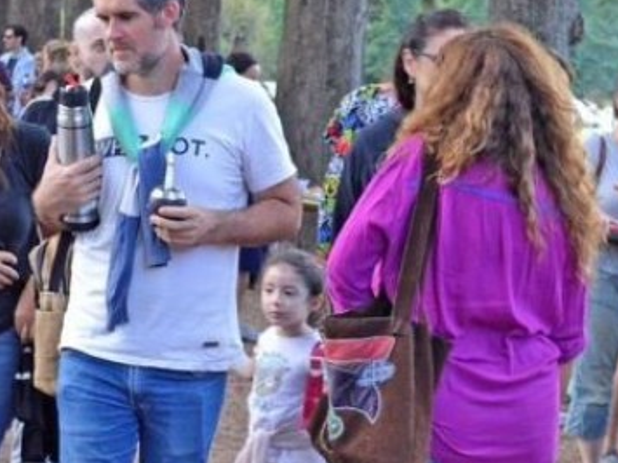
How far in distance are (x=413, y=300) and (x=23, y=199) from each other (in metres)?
1.93

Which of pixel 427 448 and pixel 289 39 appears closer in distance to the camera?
pixel 427 448

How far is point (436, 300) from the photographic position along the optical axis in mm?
5498

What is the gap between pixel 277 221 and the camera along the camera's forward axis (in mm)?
6344

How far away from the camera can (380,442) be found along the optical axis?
5382 mm

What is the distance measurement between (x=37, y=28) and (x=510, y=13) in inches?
571

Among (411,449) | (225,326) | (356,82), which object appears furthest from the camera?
(356,82)

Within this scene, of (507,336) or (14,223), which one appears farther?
(14,223)

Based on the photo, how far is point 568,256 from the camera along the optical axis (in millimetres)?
5616

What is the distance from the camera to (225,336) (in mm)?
6350

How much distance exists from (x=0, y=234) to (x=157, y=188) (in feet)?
3.18

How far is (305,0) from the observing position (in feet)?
72.0

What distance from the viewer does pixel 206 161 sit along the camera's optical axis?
6.28 metres

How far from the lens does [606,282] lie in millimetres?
11107

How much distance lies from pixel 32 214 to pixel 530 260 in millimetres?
2022

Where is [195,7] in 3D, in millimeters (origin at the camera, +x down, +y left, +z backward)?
(-2239, 1132, -24322)

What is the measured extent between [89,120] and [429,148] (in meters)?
1.10

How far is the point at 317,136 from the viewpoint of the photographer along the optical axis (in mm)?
22395

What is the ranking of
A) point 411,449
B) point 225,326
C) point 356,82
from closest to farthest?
point 411,449 → point 225,326 → point 356,82

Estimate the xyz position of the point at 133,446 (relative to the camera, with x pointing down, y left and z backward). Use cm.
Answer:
(57, 46, -636)

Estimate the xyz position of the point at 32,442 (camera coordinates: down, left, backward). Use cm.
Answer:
(62, 82, -712)

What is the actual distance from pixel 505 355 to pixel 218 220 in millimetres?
1022

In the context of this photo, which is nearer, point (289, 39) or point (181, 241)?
point (181, 241)
